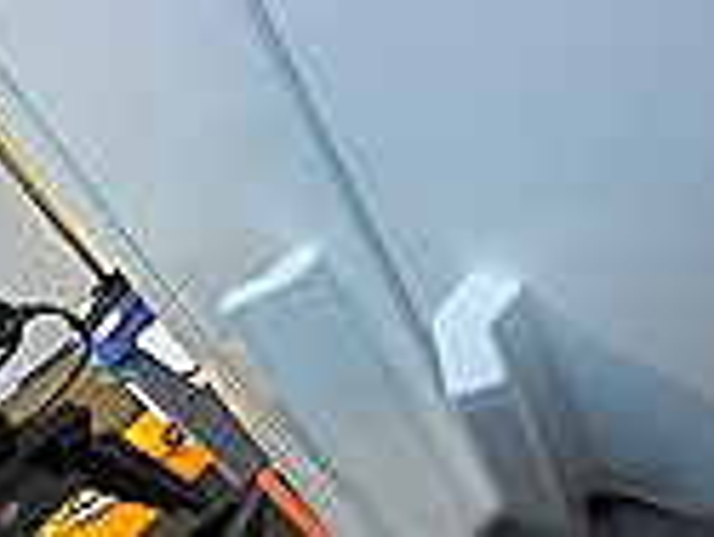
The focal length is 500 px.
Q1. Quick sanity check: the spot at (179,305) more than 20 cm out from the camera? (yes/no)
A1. Yes.

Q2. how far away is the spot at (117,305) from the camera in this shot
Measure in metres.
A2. 1.478

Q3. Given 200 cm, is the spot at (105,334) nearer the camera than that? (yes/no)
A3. Yes.

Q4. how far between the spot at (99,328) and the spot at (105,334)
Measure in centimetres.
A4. 6.2

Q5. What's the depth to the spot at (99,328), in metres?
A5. 1.423

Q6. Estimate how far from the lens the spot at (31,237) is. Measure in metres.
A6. 1.883

